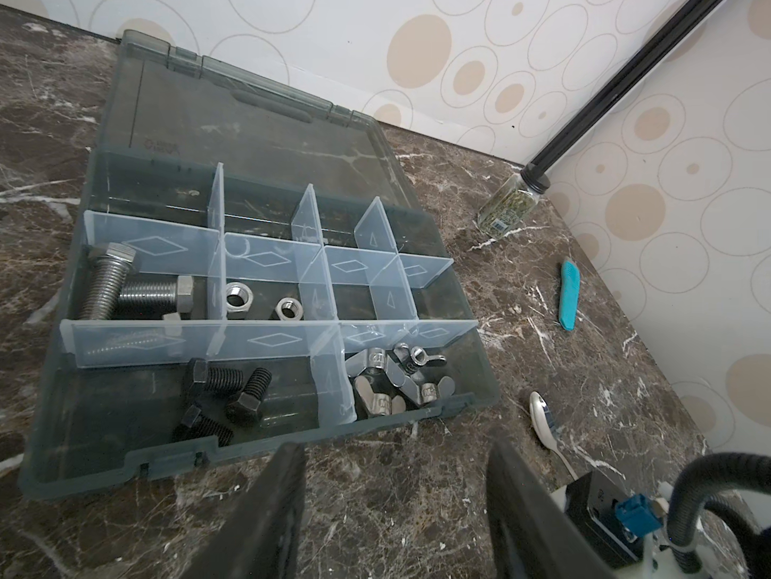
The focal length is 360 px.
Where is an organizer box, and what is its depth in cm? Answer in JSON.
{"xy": [68, 455], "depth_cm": 18.8}
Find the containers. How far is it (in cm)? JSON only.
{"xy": [269, 339], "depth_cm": 24.0}
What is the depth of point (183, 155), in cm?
32.6
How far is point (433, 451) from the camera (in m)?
0.302
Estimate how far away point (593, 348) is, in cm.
52.6
